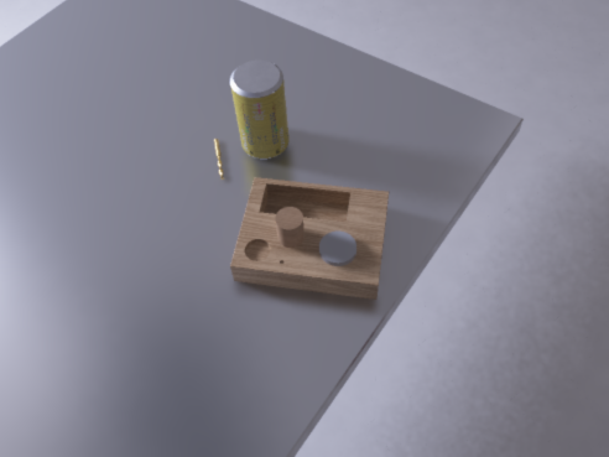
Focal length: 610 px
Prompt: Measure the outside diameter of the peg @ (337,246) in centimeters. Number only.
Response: 4.3

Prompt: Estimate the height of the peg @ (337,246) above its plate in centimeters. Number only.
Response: 0.8

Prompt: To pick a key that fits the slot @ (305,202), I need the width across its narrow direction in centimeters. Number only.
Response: 4.5

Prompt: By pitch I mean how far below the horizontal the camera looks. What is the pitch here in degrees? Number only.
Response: 56

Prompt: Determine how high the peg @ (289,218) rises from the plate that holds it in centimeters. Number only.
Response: 3.8

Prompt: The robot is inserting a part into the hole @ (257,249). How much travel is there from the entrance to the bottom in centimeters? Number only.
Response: 0.7

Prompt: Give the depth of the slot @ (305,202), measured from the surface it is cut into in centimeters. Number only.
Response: 2.8

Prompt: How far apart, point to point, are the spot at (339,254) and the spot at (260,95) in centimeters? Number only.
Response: 21.4

